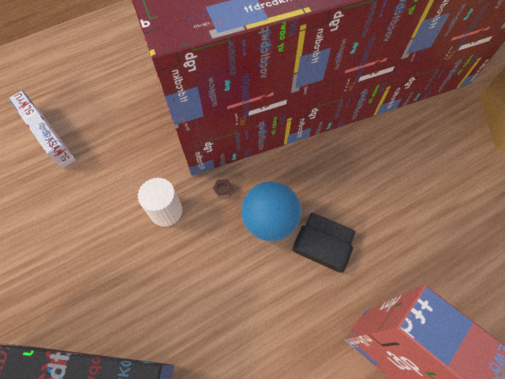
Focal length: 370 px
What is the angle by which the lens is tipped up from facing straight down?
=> 25 deg.
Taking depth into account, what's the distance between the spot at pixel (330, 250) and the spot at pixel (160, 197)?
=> 11.7 centimeters.
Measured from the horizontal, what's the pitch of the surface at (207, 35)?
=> 0 deg.
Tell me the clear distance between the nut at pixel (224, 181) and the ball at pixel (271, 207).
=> 1.7 centimeters.
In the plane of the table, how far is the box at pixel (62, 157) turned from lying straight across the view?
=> 50 deg.
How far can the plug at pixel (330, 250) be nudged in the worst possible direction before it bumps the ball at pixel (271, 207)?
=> 0.6 centimeters.
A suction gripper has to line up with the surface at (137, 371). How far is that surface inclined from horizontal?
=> 0 deg.
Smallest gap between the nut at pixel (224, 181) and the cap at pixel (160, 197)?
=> 2.5 centimeters.
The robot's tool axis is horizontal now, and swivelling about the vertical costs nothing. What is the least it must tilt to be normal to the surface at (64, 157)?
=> 0 deg.
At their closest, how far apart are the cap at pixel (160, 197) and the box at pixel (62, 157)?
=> 7.3 centimeters.
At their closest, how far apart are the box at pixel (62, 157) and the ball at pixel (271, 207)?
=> 13.7 centimeters.
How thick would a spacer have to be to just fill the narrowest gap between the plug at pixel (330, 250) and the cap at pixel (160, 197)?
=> 8.2 centimeters.
